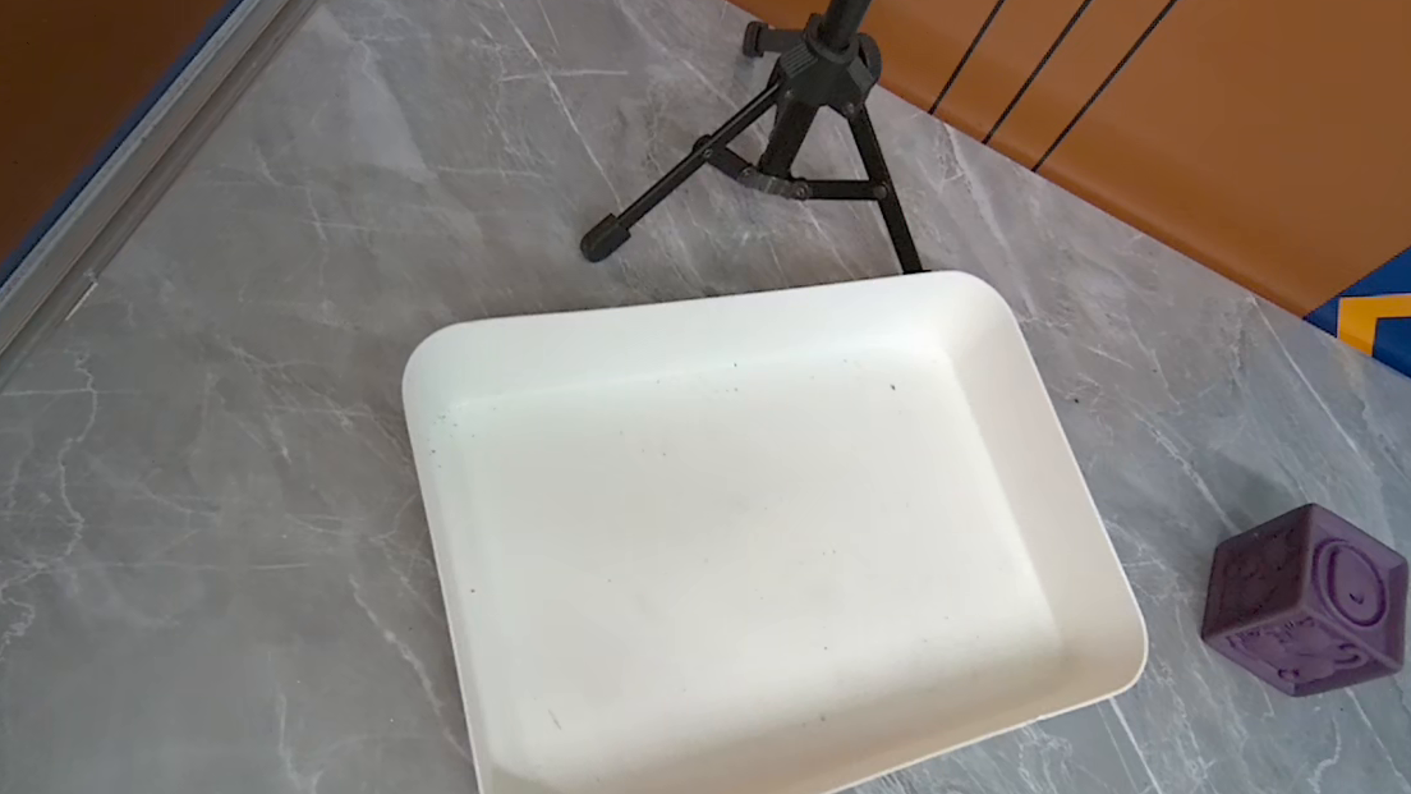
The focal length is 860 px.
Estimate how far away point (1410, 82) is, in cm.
44.0
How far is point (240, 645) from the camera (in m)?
0.295
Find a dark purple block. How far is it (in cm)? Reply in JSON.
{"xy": [1305, 583], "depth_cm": 37.7}
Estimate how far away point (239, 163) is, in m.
0.360
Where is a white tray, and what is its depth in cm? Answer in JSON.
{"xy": [777, 558], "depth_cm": 36.4}
